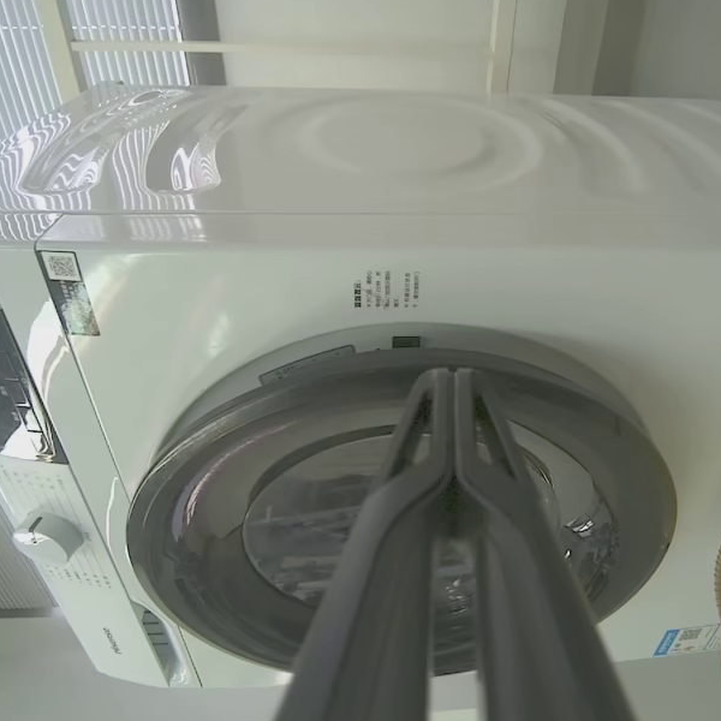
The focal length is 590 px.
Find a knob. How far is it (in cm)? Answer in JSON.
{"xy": [45, 536], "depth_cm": 55.3}
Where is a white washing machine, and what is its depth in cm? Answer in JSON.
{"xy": [189, 281], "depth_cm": 40.8}
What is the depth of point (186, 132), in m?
0.579
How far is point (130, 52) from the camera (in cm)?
116.9
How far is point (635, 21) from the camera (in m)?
1.055
